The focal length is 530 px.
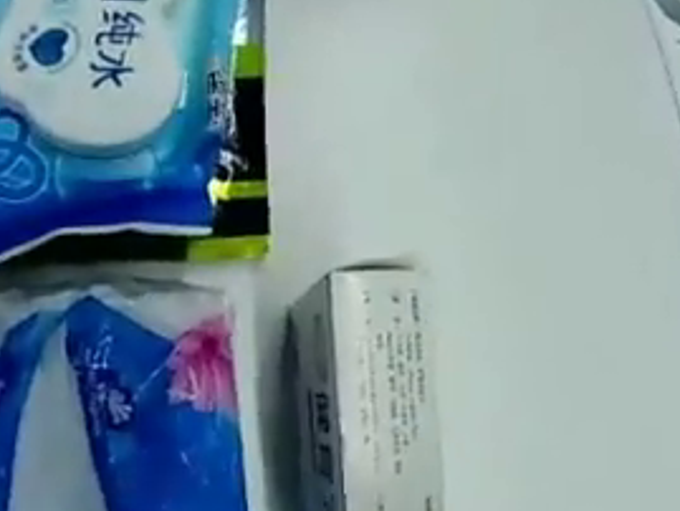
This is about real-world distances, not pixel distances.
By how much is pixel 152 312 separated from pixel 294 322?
0.05m

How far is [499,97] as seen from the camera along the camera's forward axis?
240 millimetres

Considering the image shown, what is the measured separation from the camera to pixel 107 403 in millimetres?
130

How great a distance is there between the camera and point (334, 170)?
0.21 metres

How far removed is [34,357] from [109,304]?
2.6 centimetres

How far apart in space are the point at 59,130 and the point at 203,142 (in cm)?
4.8

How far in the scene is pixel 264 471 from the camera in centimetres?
17.9

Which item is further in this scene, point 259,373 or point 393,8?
point 393,8

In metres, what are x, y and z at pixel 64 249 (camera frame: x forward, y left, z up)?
(0.171, 0.097, 0.005)

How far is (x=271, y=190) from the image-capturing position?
20.5cm

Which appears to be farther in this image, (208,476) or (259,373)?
(259,373)

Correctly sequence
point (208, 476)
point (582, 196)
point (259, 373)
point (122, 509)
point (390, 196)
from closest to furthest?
point (122, 509), point (208, 476), point (259, 373), point (390, 196), point (582, 196)

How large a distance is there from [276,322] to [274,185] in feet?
0.17

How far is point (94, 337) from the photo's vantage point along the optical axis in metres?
0.13

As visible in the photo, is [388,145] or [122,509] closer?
[122,509]

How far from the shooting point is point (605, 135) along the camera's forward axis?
252 millimetres

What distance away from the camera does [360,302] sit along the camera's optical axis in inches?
5.39

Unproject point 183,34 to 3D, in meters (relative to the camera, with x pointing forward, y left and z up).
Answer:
(0.171, 0.056, 0.079)

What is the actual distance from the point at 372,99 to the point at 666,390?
0.655 feet

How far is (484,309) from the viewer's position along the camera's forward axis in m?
0.21

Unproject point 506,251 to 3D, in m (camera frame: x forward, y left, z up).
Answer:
(0.221, -0.071, 0.003)

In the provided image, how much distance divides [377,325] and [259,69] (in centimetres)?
13.0

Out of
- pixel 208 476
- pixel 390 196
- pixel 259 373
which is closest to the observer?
pixel 208 476
